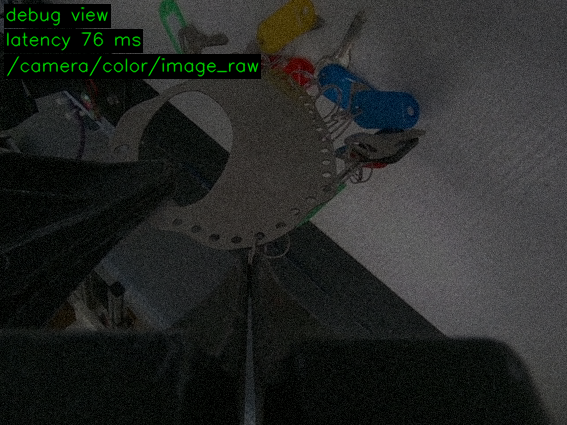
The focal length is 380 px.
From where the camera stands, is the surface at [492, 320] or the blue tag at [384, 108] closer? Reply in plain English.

Between the surface at [492, 320] and the blue tag at [384, 108], the one that comes first in depth is the blue tag at [384, 108].

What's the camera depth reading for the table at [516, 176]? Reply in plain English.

The picture puts the table at [516, 176] at a depth of 22.5 centimeters.

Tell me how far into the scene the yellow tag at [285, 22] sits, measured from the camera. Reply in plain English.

The depth of the yellow tag at [285, 22] is 25.1 centimeters.

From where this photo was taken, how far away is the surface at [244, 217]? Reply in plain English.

In camera coordinates, the surface at [244, 217] has a depth of 16.2 centimeters.

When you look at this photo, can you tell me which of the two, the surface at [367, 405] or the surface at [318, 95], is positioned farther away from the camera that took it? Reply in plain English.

Between the surface at [367, 405] and the surface at [318, 95], the greater distance from the camera belongs to the surface at [318, 95].

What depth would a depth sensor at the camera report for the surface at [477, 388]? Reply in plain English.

From the viewpoint of this photo, the surface at [477, 388] is 3.1 centimeters away.

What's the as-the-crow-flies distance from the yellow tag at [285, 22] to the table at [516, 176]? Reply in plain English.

The estimated distance from the table at [516, 176] to the yellow tag at [285, 22] is 16.8 centimeters.

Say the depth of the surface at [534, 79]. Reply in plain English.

From the look of it, the surface at [534, 79] is 19.8 centimeters from the camera.

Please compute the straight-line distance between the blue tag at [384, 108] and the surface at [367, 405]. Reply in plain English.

The direct distance between the blue tag at [384, 108] and the surface at [367, 405] works out to 22.3 centimeters.

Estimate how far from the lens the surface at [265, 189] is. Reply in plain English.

The surface at [265, 189] lies at roughly 17.2 centimeters from the camera.

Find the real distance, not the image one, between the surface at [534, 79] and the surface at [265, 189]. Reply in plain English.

As the crow flies, the surface at [534, 79] to the surface at [265, 189] is 14.6 centimeters.

